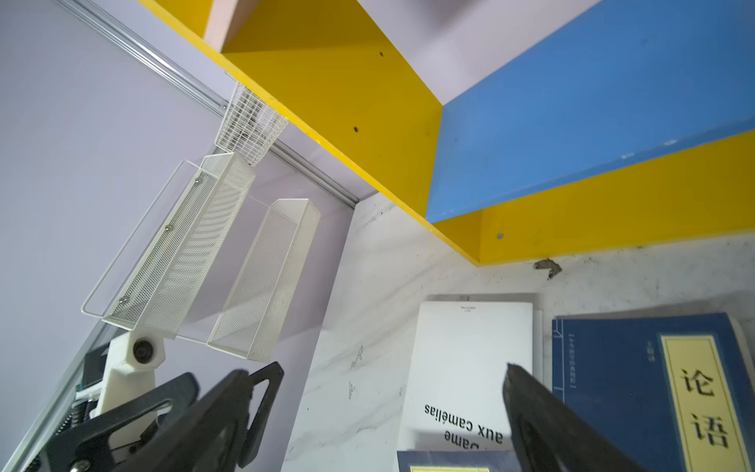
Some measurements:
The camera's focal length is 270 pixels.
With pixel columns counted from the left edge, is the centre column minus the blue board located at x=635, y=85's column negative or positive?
negative
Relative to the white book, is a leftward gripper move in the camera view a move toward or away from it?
away from
